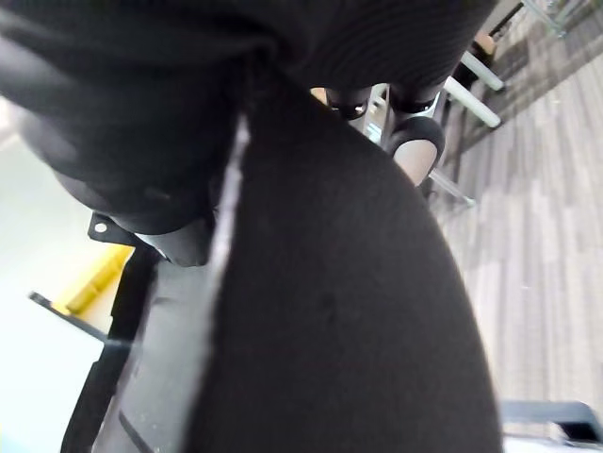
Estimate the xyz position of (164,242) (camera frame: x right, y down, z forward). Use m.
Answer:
(-0.038, 0.002, 0.083)

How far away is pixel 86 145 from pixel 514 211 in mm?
1260

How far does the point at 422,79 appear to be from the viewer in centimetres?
7.6

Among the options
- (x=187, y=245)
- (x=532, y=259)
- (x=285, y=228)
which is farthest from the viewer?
(x=532, y=259)

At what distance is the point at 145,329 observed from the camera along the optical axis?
0.384 ft

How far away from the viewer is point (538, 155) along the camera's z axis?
1075mm

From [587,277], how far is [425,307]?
92.5 centimetres

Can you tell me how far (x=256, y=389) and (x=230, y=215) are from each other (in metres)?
0.034

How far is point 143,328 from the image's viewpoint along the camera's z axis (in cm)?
12.1

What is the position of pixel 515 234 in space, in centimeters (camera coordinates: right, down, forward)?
(73.0, -0.7, 94.9)

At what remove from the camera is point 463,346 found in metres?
0.062

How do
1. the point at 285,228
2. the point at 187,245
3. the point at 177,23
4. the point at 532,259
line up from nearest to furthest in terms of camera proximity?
the point at 177,23 → the point at 285,228 → the point at 187,245 → the point at 532,259

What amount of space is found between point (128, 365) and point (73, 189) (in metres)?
0.103

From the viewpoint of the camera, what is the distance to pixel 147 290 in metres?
0.121

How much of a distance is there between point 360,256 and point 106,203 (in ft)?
0.185

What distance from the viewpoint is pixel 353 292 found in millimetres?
59

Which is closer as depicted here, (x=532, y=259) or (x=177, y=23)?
(x=177, y=23)

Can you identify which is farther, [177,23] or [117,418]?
[117,418]

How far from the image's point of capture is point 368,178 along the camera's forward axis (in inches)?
2.69

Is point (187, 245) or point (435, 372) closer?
point (435, 372)

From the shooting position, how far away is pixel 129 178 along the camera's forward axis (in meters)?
0.057

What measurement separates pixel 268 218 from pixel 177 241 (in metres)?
0.035

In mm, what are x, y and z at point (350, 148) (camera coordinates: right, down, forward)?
(13, -21, 69)
